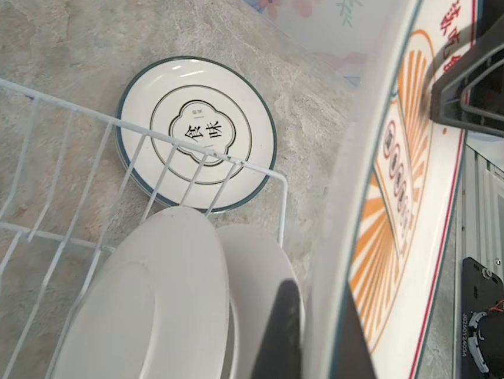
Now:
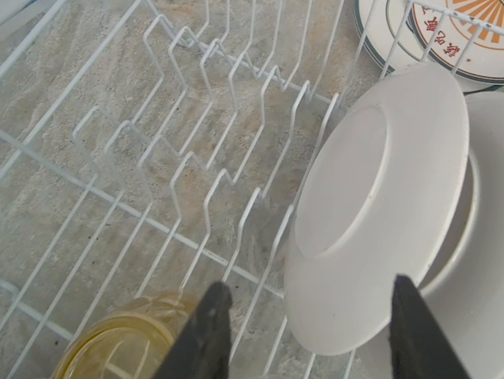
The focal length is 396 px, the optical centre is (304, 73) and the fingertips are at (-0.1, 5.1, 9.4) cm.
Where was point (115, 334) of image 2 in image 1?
out of view
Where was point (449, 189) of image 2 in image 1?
[217, 353]
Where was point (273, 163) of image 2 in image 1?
[14, 337]
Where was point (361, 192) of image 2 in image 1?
[131, 375]
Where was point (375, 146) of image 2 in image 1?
[143, 313]
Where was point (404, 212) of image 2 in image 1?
out of view
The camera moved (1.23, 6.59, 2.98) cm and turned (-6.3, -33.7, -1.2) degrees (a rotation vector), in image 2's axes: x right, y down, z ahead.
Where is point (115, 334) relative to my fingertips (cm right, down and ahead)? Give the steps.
Same point in image 1: out of view, so can't triangulate
Depth by eye ≈ 19.3 cm
Right of the camera ≈ -9.2 cm
Down from the camera ≈ 11.9 cm
Offset = (right, down, depth) − fingertips = (-9.2, 11.9, 19.3) − (-0.1, 5.1, 9.4) = (-9.1, 6.8, 9.9) cm
Between the fingers? no
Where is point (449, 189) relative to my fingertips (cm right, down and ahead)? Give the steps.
Same point in image 1: (217, 353)
Lens distortion: small, but non-square pixels can throw off triangulation
Depth by eye ≈ 18.4 cm
Right of the camera ≈ 6.8 cm
Down from the camera ≈ 5.0 cm
Offset = (right, down, depth) − fingertips = (6.8, 5.0, 18.4) − (-0.1, 5.1, 9.4) = (6.9, -0.1, 9.0) cm
Between the fingers? no
